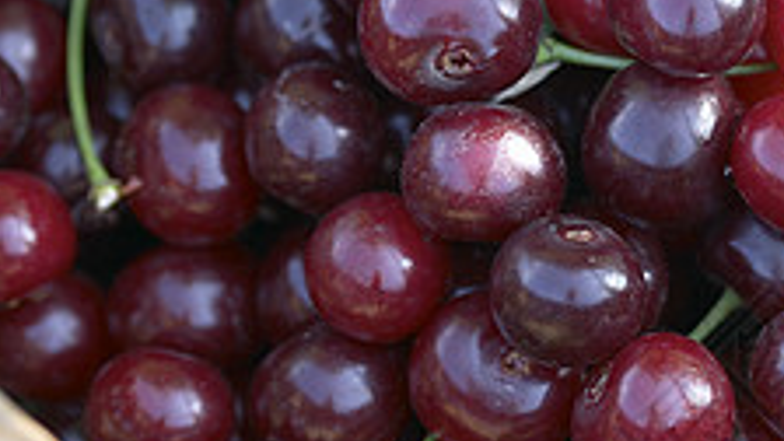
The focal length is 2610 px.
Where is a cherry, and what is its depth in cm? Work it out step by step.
Pixel: (449, 26)
Edges: (358, 40), (540, 12)
Size in pixels = sqrt((540 - 358)^2 + (40 - 12)^2) = 184 px
Actual size ≈ 2.2 cm
Distance = focal length * actual size / size in pixels = 2610 * 2.2 / 184 = 31.2 cm
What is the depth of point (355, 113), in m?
0.330
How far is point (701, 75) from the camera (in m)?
0.315
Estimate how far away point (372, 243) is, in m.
0.320
